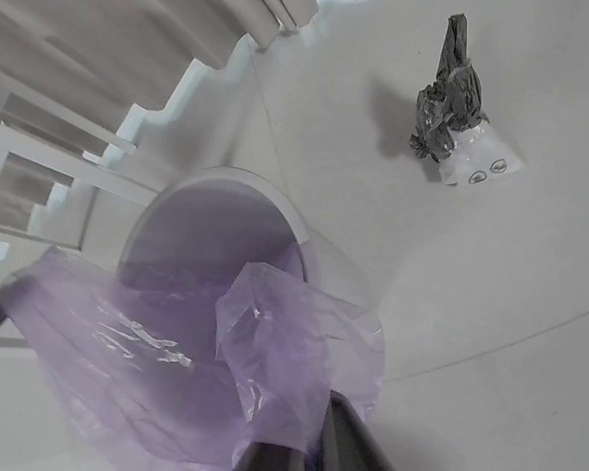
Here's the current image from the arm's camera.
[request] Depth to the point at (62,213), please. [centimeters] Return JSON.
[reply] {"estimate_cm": 90.3}
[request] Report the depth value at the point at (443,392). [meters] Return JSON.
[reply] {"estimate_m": 0.347}
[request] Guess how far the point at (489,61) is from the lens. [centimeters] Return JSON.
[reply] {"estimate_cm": 40.3}
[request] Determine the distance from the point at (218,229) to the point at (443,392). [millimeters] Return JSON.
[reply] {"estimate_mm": 342}
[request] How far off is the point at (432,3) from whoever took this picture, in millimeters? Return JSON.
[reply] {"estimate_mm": 471}
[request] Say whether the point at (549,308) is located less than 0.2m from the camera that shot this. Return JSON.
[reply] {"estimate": false}
